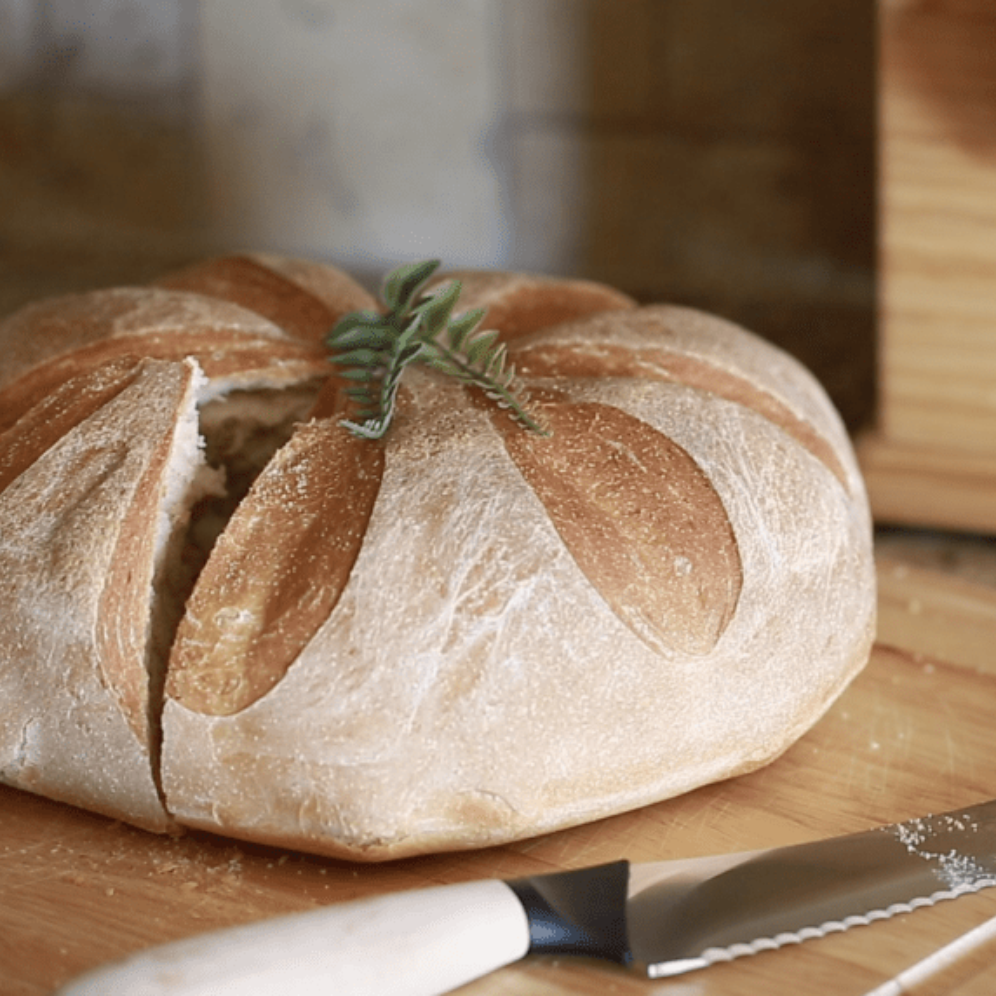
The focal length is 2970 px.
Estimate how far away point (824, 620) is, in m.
0.725
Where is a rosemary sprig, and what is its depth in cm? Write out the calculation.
Location: (420, 345)
Edges: (329, 333), (512, 368)
Apparent span = sqrt((512 - 329)^2 + (368 - 333)^2) = 186 px
Real span ≈ 4.6 cm
Depth = focal length * real span / apparent span = 2970 * 4.6 / 186 = 73.5 cm
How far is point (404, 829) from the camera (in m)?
0.676
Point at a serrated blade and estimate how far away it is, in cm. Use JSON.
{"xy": [942, 854], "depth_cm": 68.4}
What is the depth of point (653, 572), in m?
0.696
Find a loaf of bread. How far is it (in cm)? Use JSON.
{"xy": [359, 570], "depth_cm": 67.8}
